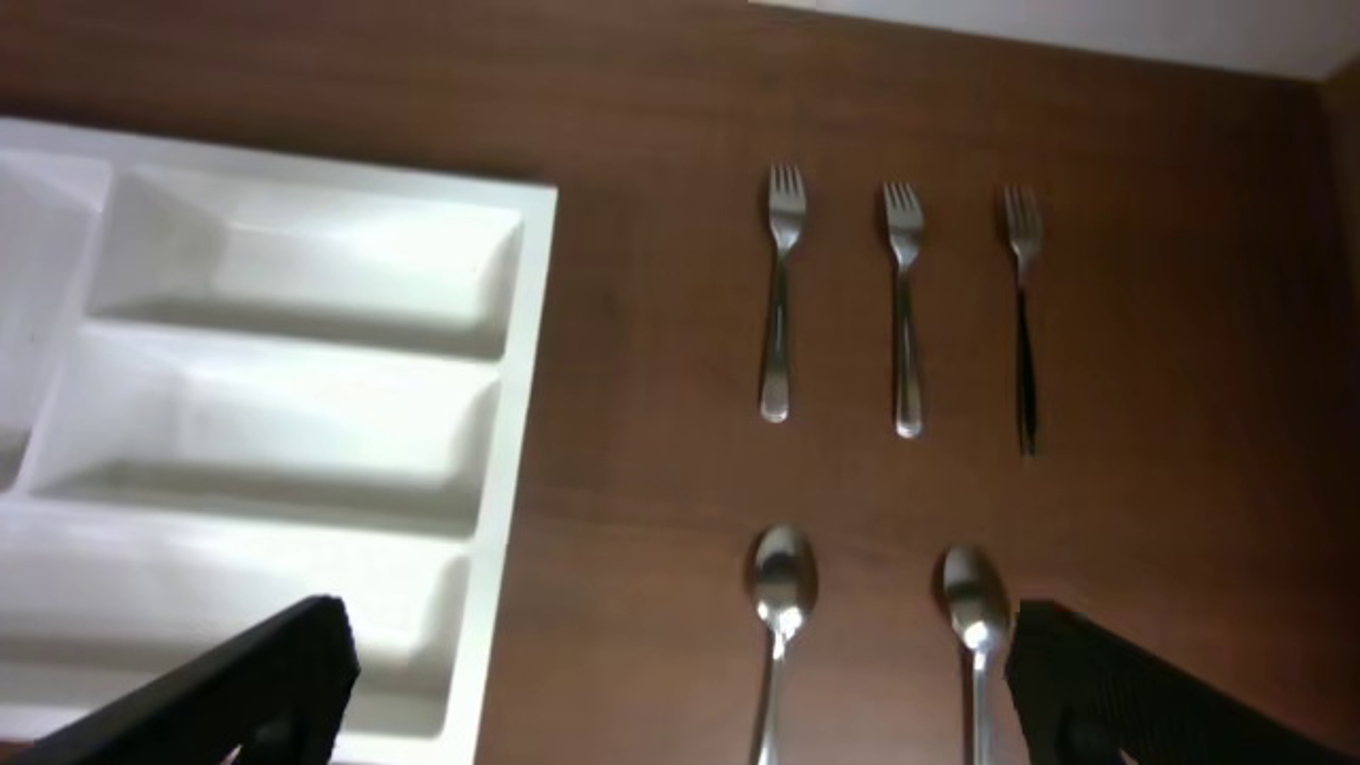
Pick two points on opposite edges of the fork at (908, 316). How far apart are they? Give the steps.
True size ≈ 18.9 cm
Edge pixels: (902, 183), (915, 437)
Apparent size = sqrt((915 - 902)^2 + (437 - 183)^2) = 254 px
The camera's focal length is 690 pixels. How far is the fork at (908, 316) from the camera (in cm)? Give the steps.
Distance = focal length * true size / apparent size = 690 * 18.9 / 254 = 51.3 cm
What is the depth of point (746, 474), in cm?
45.0
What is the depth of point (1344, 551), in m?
0.474
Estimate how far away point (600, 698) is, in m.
0.408
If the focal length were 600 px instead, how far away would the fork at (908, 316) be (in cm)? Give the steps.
Distance = focal length * true size / apparent size = 600 * 18.9 / 254 = 44.6 cm
